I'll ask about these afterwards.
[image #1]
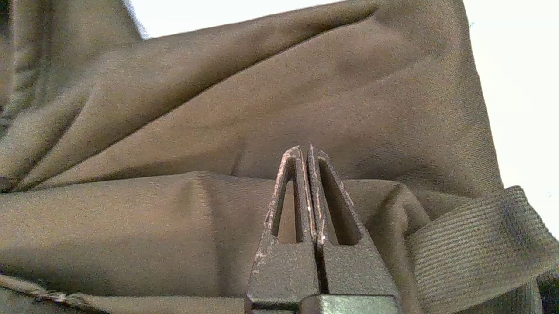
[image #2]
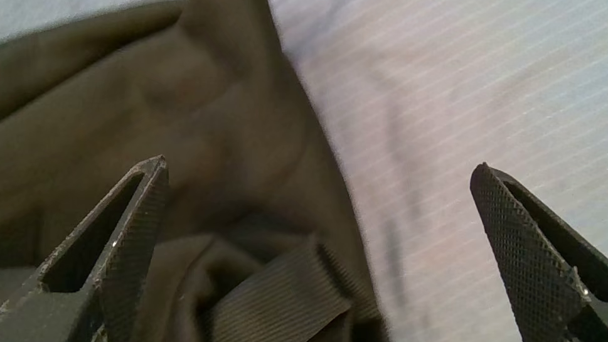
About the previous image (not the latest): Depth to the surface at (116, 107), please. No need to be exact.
Seen from the camera, the surface at (116, 107) lies at a depth of 188 millimeters.
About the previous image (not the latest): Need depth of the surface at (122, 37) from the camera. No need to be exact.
The surface at (122, 37) is at a depth of 222 millimeters.
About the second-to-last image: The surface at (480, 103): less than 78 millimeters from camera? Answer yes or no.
No
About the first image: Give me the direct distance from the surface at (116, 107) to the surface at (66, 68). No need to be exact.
Measured in 3D, the distance from the surface at (116, 107) to the surface at (66, 68) is 76 millimeters.
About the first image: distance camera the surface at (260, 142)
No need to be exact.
In camera coordinates, the surface at (260, 142) has a depth of 193 millimeters.
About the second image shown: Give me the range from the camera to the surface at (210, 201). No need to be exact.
The camera sees the surface at (210, 201) at a depth of 206 millimeters.
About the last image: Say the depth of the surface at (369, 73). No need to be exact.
The camera sees the surface at (369, 73) at a depth of 239 millimeters.
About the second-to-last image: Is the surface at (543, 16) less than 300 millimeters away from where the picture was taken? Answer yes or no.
Yes
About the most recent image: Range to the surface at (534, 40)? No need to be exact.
The photo places the surface at (534, 40) at a depth of 227 millimeters.
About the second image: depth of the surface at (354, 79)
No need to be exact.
Looking through the camera, the surface at (354, 79) is about 240 millimeters away.
